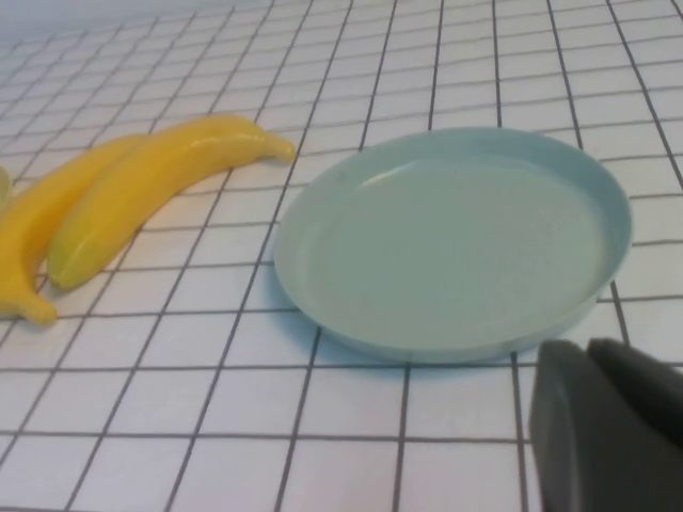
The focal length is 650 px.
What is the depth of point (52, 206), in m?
0.419
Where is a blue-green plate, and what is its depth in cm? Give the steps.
Position in the image: (460, 240)
Edges: (274, 244), (630, 244)
Span in pixels = 630 − 274 = 356 px
Real span ≈ 19.1 cm
Depth = focal length × real span / span in pixels = 650 × 19.1 / 356 = 34.9 cm
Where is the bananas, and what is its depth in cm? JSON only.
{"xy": [149, 187], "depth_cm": 43.7}
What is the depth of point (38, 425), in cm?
33.6
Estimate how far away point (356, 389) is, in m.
0.307
